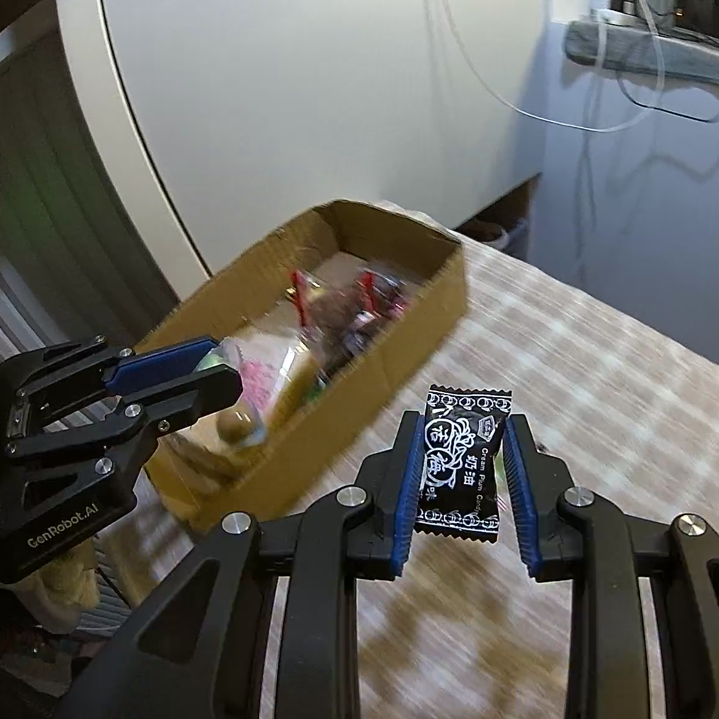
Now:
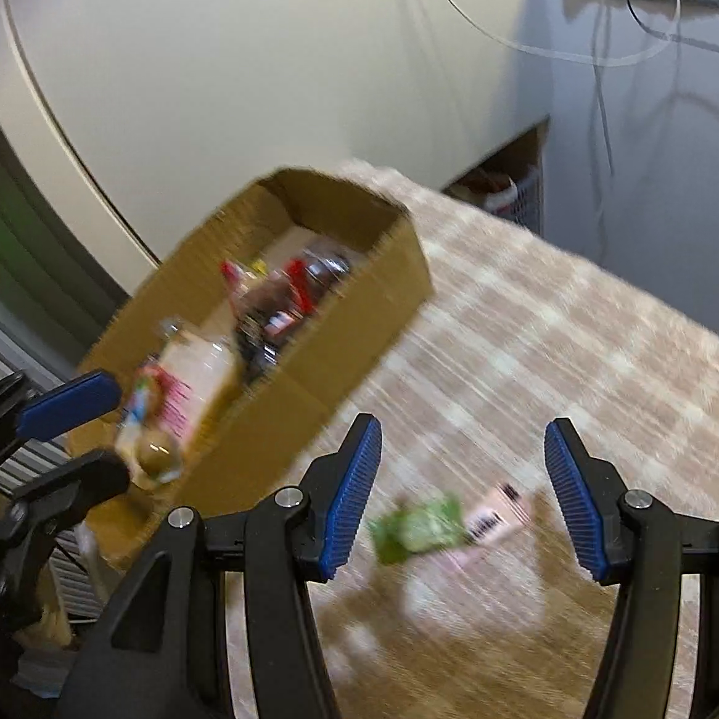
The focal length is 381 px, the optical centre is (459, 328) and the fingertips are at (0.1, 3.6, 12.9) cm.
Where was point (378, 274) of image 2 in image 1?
[440, 289]
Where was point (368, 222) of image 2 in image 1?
[425, 250]
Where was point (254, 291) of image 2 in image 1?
[327, 296]
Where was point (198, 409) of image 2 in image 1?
[280, 386]
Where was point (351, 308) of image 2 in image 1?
[422, 312]
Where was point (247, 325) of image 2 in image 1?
[315, 324]
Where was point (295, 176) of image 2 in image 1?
[349, 207]
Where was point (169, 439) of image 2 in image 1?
[252, 410]
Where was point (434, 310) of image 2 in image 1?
[470, 322]
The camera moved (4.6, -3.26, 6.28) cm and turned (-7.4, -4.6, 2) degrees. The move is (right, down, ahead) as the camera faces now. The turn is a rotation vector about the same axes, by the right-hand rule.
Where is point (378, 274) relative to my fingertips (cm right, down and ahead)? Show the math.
In image 1: (440, 289)
Lens distortion: small
Without the rotation = (440, 289) rotated by (7.4, 4.6, -2) degrees = (468, 239)
Parallax in x = 468 - 378 = 90 px
Pixels from centre = 468 - 459 = 9 px
Depth = (focal length * move right - pixels from centre * move ahead) / parallax = (381 * 4.6 - 9 * 6.28) / 90 = (1752.6 - 56.52) / 90 = 1696.08 / 90 = 18.8 cm
Right of the camera = (x - centre x) * depth / focal length = (378 - 459) * 18.8 / 381 = -4.0 cm
Down from the camera = (y - centre y) * depth / focal length = (274 - 328) * 18.8 / 381 = -2.7 cm
From the fingertips = (right, down, depth) - fingertips = (-4.0, -2.7, 18.8) - (0.1, 3.6, 12.9) = (-4.1, -6.3, 5.9) cm
Would the fingertips close on that exact spot? no
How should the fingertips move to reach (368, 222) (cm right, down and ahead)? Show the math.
In image 1: (425, 250)
Lens distortion: small
Without the rotation = (425, 250) rotated by (7.4, 4.6, -2) degrees = (451, 198)
Parallax in x = 451 - 368 = 83 px
Pixels from centre = 451 - 459 = -8 px
Depth = (focal length * move right - pixels from centre * move ahead) / parallax = (381 * 4.6 - (-8) * 6.28) / 83 = (1752.6 - (-50.24)) / 83 = 1802.84 / 83 = 21.7 cm
Right of the camera: about -5.4 cm
Down from the camera: about -6.4 cm
From the fingertips = (right, down, depth) - fingertips = (-5.4, -6.4, 21.7) - (0.1, 3.6, 12.9) = (-5.5, -10.0, 8.8) cm
Would the fingertips close on that exact spot? no
